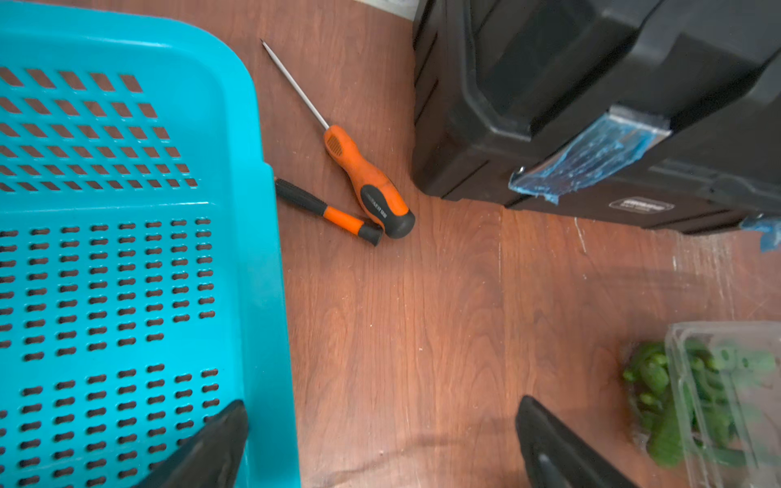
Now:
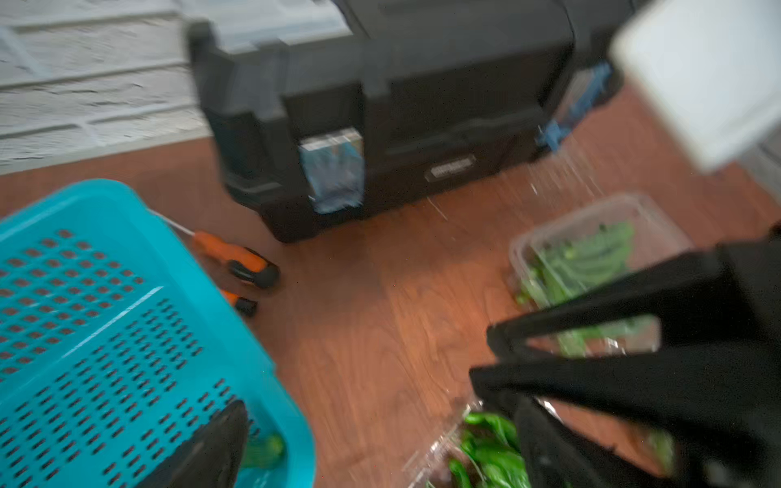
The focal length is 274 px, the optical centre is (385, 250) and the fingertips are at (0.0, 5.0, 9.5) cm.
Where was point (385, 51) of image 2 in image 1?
out of view
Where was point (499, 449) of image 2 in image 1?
out of view
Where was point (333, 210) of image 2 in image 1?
[524, 192]
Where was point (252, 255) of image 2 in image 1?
[395, 192]
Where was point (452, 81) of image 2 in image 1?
out of view
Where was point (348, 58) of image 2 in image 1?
out of view
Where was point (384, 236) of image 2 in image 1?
[520, 237]
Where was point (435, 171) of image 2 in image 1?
[630, 200]
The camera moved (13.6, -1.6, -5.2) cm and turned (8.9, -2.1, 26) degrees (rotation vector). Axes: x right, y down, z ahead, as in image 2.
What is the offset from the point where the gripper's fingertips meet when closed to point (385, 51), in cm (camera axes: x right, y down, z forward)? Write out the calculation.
In image 1: out of view, so can't triangulate
Depth ≈ 18.0 cm
Right of the camera ≈ 0.0 cm
Down from the camera ≈ -12.3 cm
Offset = (right, down, depth) − fingertips = (0.0, -12.3, 18.0) − (0.0, 5.0, 9.5) = (0.0, -17.3, 8.5) cm
Between the fingers? no
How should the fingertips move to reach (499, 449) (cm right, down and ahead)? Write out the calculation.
In image 1: out of view, so can't triangulate
Depth ≈ 21.8 cm
Right of the camera ≈ 9.1 cm
Down from the camera ≈ 14.9 cm
Offset = (right, down, depth) − fingertips = (9.1, 14.9, 21.8) − (0.0, 5.0, 9.5) = (9.1, 9.9, 12.3) cm
Between the fingers? no
